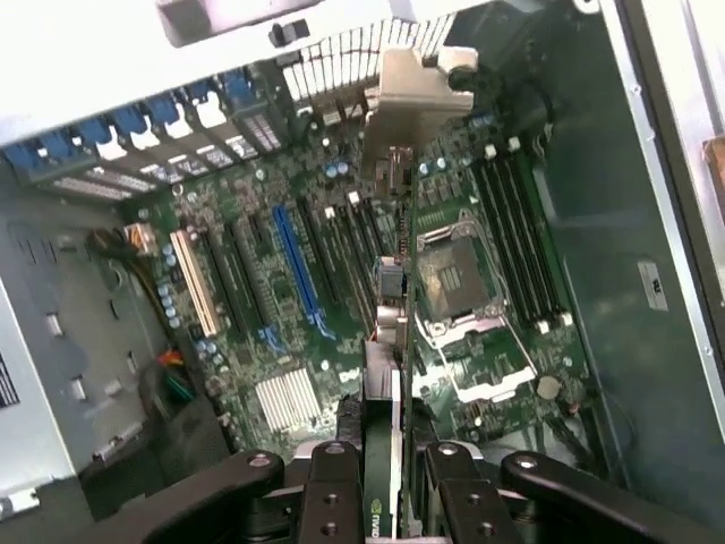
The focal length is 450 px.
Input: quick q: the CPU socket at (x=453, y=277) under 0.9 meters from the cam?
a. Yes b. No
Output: a. Yes
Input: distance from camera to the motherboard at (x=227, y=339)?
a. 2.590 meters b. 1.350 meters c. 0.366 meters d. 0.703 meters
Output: c. 0.366 meters
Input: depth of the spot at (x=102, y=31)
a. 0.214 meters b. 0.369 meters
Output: b. 0.369 meters
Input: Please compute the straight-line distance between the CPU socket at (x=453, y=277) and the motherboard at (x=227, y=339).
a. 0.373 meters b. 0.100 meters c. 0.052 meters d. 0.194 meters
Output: d. 0.194 meters
